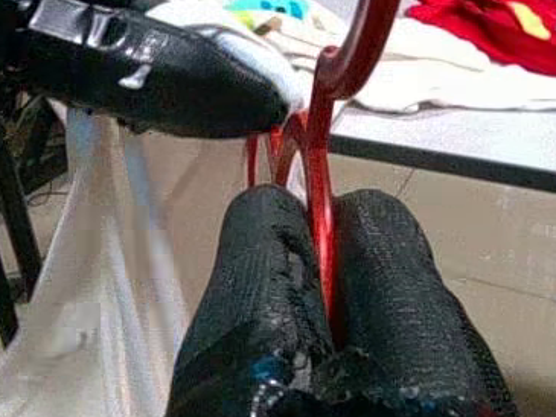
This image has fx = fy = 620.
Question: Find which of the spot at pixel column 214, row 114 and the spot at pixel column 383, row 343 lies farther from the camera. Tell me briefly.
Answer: the spot at pixel column 214, row 114

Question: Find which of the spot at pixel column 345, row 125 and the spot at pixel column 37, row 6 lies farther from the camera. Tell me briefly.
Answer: the spot at pixel column 345, row 125

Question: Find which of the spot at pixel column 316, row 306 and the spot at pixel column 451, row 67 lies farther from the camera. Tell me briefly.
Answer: the spot at pixel column 451, row 67

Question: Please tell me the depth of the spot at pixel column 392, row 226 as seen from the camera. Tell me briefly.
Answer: Roughly 7.9 cm.

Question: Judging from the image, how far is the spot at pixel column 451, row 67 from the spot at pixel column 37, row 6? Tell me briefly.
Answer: About 41.5 cm, straight-line.

